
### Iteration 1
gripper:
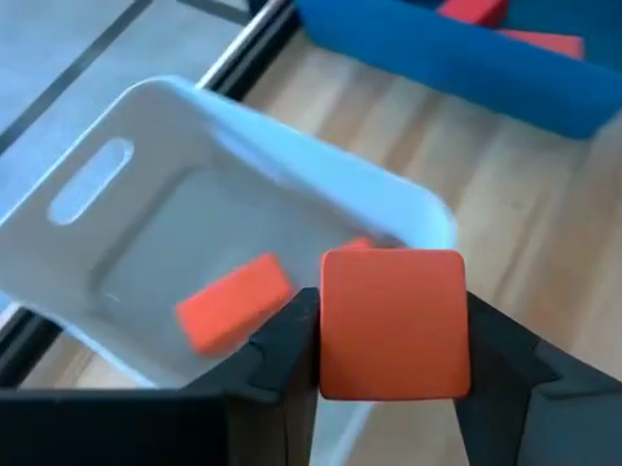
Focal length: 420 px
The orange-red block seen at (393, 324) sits 8.0 cm from the camera.

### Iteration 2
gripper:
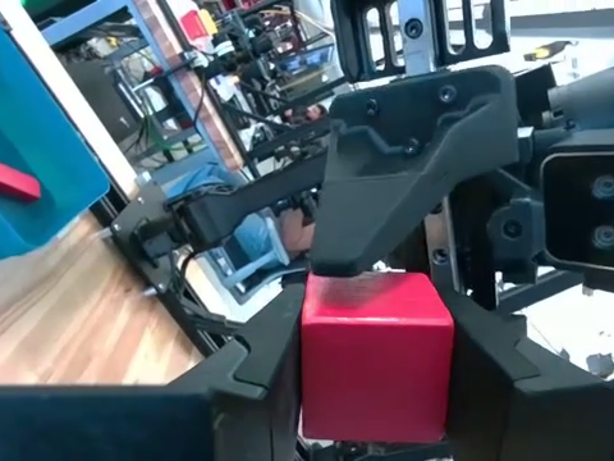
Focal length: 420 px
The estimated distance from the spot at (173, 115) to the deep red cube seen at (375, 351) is 311.5 cm.

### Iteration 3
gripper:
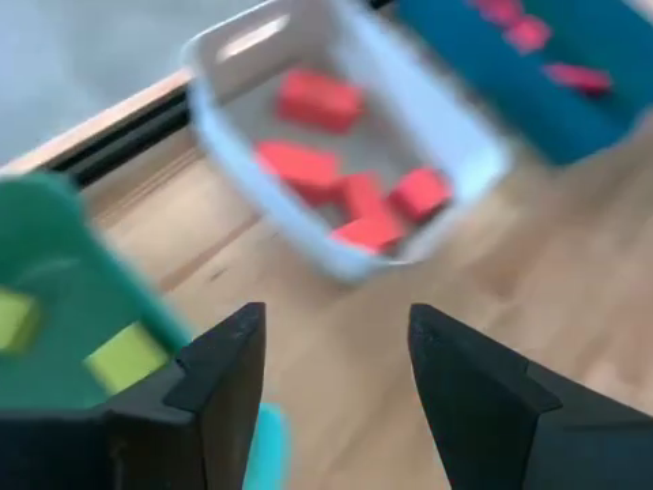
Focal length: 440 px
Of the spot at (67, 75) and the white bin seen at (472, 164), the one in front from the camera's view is the white bin seen at (472, 164).
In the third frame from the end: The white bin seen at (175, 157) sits 27.9 cm from the camera.
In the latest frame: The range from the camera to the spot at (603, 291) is 39.1 cm.
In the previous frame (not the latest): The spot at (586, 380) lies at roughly 5.9 cm from the camera.
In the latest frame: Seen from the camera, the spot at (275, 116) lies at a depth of 35.7 cm.
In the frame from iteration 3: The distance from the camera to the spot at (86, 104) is 122.9 cm.
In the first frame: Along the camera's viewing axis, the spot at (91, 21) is 176.6 cm out.
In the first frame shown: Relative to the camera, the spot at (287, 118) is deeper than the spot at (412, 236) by 9.5 cm.
